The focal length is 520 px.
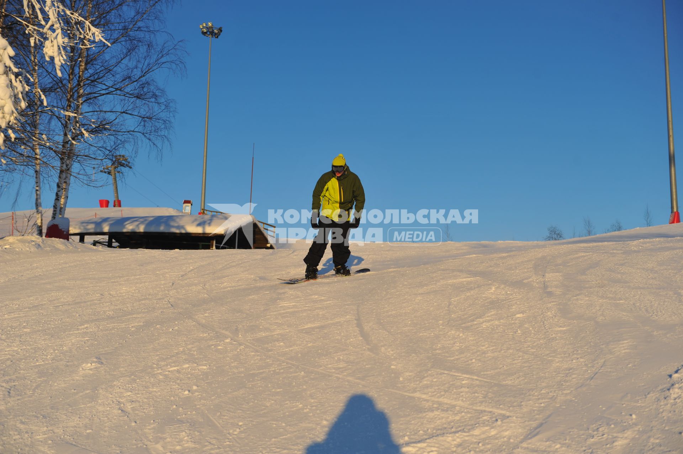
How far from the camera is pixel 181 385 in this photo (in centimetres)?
371

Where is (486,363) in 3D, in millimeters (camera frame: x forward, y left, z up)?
(3846, -1079, -1017)

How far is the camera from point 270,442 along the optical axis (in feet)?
9.71

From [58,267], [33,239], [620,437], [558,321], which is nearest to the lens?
[620,437]

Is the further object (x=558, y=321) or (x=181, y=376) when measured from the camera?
(x=558, y=321)

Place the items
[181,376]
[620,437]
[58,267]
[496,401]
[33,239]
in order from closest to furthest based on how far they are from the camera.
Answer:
[620,437]
[496,401]
[181,376]
[58,267]
[33,239]

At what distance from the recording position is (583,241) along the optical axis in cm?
1238

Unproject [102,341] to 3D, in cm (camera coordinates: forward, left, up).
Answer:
(470, 217, -104)

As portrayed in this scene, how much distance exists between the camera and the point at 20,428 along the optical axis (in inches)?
123

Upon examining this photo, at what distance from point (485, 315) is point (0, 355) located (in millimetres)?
4304

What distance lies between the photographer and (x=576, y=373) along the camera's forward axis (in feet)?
11.5

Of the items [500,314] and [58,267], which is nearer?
[500,314]

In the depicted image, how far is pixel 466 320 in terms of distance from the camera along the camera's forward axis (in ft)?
16.0

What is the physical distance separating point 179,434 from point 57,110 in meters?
8.13

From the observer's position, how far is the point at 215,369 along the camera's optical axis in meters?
4.00

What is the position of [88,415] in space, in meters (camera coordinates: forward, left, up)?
(3.29, 1.61, -1.20)

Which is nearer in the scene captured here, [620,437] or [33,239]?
[620,437]

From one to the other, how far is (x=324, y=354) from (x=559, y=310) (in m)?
2.31

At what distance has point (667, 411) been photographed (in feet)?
9.50

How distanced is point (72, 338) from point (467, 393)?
360 centimetres

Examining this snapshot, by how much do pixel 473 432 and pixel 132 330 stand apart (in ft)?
11.6

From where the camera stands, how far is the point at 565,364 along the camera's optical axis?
366 centimetres

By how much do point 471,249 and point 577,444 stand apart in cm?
923
